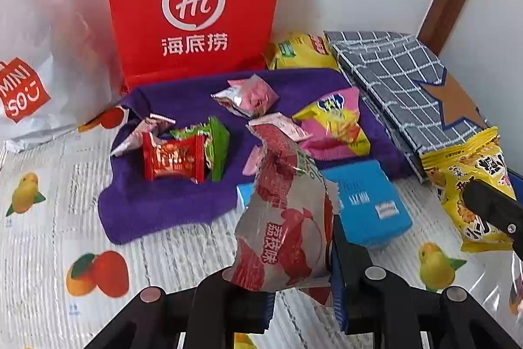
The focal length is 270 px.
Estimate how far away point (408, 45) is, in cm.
49.9
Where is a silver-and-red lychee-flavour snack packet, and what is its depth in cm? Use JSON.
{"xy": [283, 227], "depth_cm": 7.6}
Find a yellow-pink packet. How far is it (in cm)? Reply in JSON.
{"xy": [337, 122], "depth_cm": 32.4}
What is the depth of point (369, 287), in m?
0.072
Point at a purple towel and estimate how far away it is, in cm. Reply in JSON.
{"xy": [167, 201], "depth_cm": 23.1}
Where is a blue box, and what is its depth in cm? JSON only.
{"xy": [368, 205], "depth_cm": 24.3}
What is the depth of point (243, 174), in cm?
30.3
